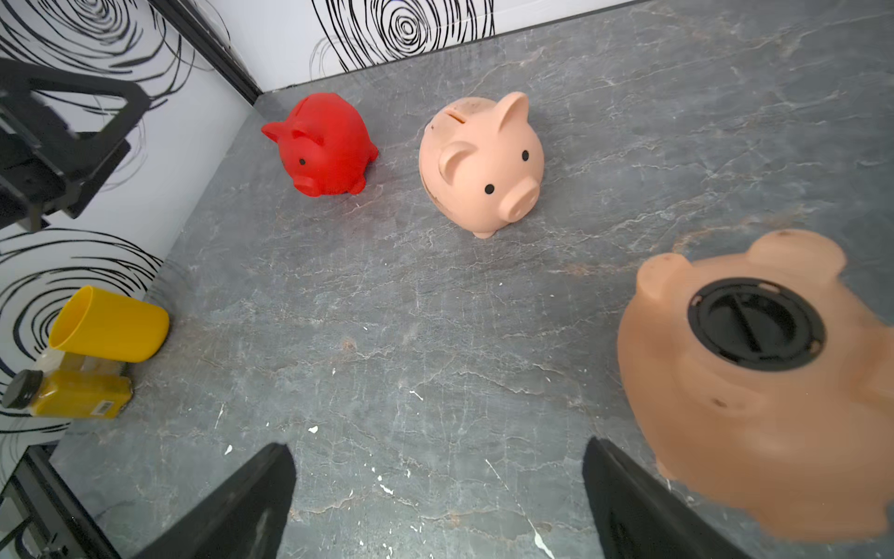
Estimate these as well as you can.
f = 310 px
Q1. What depth would a depth sensor at the camera report for the mustard bottle located at column 72, row 394? Measure in cm. Round it. Just the number.
A1. 39

Q2. I'm curious how wide the peach-tan piggy bank located at column 479, row 150 is. Measure in cm. Round it. Just the number.
A2. 10

Q3. Please tell me the depth of the peach-tan piggy bank located at column 479, row 150 as seen from the camera. Measure in cm. Round it. Just the number.
A3. 24

Q4. From this vantage point, how far off is the yellow cup? Measure in cm. Round it. Just the number.
A4. 41

Q5. Roughly how far is the peach-tan piggy bank located at column 479, row 150 from the mustard bottle located at column 72, row 394 in the actual scene? Measure in cm. Round it. Just the number.
A5. 57

